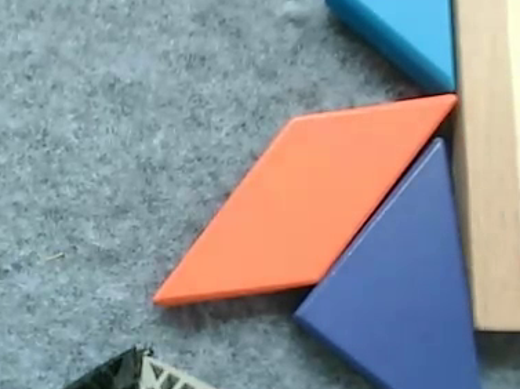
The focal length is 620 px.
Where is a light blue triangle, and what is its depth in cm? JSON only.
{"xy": [406, 7], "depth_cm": 12.8}
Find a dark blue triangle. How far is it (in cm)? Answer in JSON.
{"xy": [408, 311], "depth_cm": 12.2}
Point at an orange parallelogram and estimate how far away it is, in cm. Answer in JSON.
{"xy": [306, 203], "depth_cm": 12.6}
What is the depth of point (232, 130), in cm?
13.9
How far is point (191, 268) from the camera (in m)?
0.13
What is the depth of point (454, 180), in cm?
12.7
